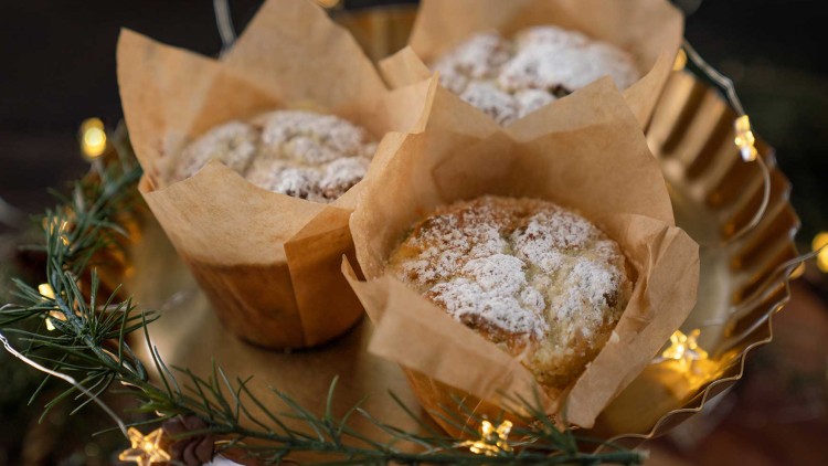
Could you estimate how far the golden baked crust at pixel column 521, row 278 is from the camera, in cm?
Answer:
33cm
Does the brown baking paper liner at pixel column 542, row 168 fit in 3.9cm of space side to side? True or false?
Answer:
false
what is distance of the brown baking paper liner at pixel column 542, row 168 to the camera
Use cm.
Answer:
37cm
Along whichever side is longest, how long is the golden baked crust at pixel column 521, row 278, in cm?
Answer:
6cm
